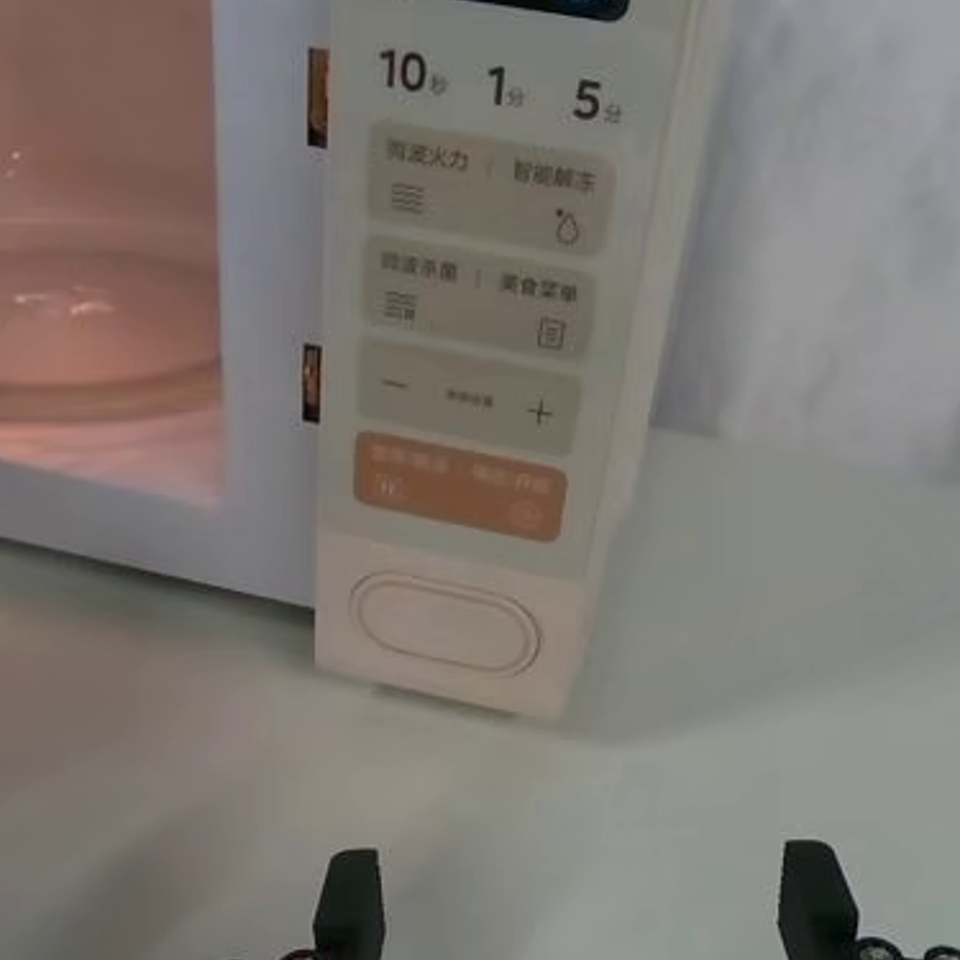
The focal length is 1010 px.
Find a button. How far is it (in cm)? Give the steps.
Pixel: (459, 625)
Opposite edges: (354, 603), (539, 644)
Span in pixels = √((539 - 354)² + (644 - 603)²) = 189 px
Actual span ≈ 5.6 cm
Depth = focal length · actual span / span in pixels = 1010 · 5.6 / 189 = 29.9 cm
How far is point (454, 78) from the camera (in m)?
0.223
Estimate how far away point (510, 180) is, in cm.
23.2
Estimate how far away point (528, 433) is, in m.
0.262
